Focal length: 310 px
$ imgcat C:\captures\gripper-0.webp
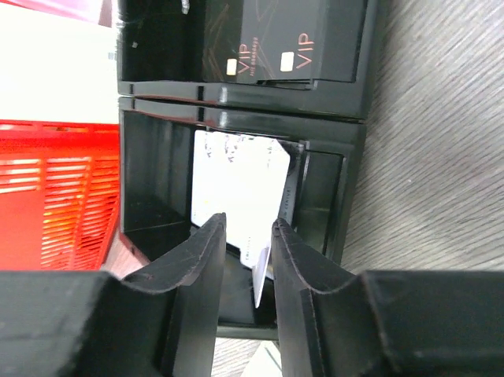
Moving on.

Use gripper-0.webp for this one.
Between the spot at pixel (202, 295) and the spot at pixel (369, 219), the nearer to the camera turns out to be the spot at pixel (202, 295).
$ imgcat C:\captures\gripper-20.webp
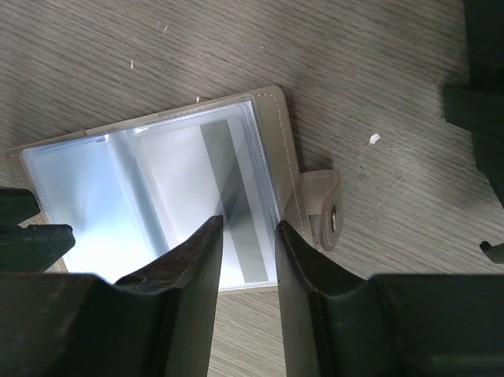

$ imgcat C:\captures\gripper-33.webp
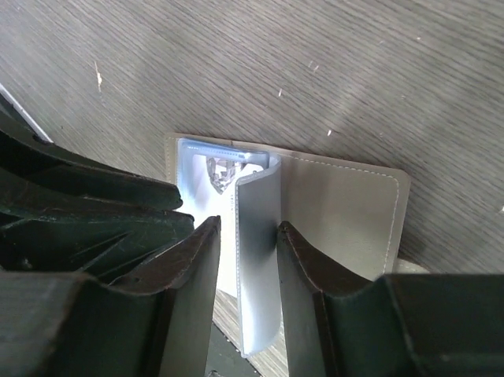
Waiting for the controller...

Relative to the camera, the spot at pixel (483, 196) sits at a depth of 0.125 metres.
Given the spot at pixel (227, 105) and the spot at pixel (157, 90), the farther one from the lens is the spot at pixel (157, 90).
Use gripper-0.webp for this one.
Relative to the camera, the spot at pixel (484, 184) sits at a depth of 0.129 metres.
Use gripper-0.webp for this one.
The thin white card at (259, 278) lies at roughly 0.179 metres from the camera.
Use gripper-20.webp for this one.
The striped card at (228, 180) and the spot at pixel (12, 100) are 0.122 metres apart.
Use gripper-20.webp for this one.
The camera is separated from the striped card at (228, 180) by 0.147 metres.
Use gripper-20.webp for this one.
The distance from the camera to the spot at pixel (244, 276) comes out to 0.165 metres.
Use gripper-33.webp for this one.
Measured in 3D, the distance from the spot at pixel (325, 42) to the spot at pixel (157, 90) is 0.121 metres.
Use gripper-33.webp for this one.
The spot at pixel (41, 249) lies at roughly 0.133 metres from the camera.
